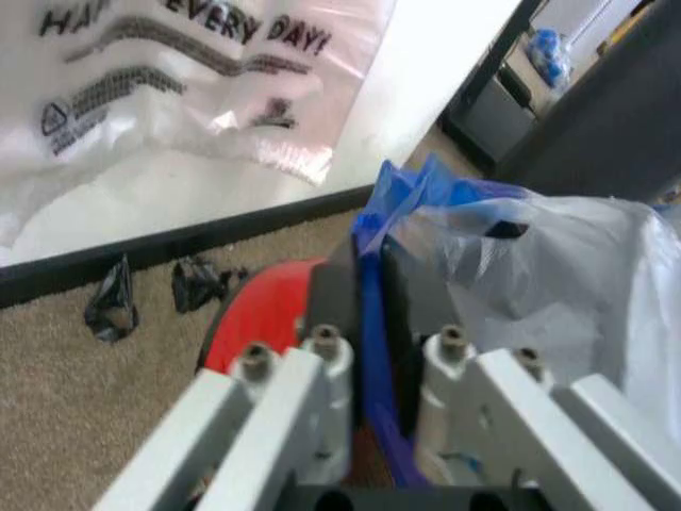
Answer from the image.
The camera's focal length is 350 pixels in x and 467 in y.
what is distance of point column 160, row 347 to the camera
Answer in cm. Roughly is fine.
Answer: Estimated at 43 centimetres.
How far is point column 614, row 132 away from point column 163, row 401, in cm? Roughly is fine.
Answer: Close to 74 centimetres.
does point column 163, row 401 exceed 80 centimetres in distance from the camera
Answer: Nope
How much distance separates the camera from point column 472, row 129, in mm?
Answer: Roughly 1058 millimetres from the viewpoint.
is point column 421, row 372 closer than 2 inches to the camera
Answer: Nope
